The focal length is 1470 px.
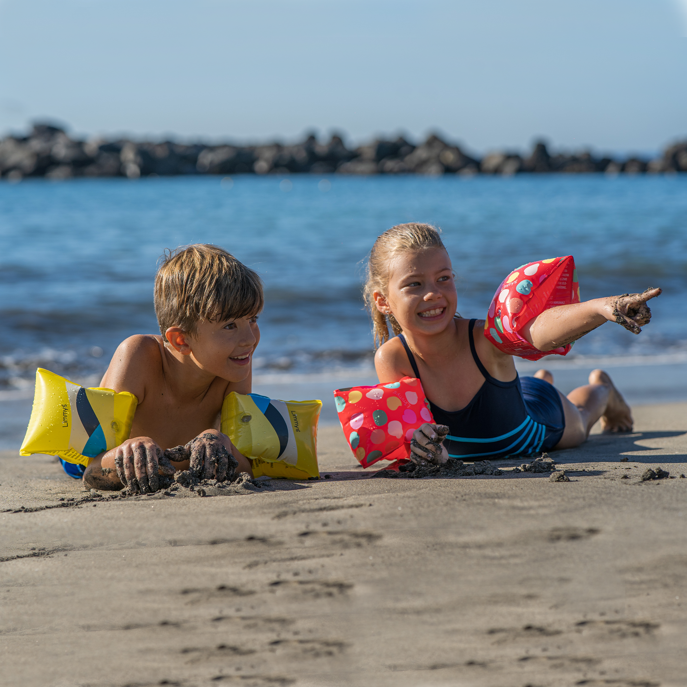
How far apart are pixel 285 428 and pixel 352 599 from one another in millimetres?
2599

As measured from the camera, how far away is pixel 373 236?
35719mm

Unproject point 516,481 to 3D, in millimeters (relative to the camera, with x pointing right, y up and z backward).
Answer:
(653, -519, -5539)

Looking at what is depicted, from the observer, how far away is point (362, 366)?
45.4 feet

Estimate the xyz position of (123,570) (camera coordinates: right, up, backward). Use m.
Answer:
(-0.65, -0.67, -4.36)

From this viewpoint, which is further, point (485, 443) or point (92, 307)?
point (92, 307)

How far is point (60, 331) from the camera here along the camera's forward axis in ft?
53.8

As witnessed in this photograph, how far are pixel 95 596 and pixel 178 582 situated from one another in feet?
0.77

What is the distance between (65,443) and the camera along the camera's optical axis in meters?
6.21

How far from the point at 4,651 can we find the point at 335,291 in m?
17.5

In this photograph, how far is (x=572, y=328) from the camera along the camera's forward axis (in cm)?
623

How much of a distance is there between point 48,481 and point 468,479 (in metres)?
2.27

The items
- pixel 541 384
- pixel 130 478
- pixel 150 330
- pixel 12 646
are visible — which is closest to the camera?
pixel 12 646

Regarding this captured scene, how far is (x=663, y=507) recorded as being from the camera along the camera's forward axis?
4727 millimetres

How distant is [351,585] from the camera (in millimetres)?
4074

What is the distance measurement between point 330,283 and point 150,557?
18.0 metres

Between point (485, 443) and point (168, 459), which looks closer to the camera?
point (168, 459)

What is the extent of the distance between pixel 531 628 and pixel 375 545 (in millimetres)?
756

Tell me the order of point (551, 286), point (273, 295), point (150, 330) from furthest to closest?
1. point (273, 295)
2. point (150, 330)
3. point (551, 286)

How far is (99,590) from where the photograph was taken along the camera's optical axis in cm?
421

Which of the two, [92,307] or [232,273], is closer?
[232,273]

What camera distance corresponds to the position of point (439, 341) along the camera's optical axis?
7.43 m

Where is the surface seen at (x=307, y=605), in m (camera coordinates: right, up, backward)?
(-0.10, -0.71, -3.96)
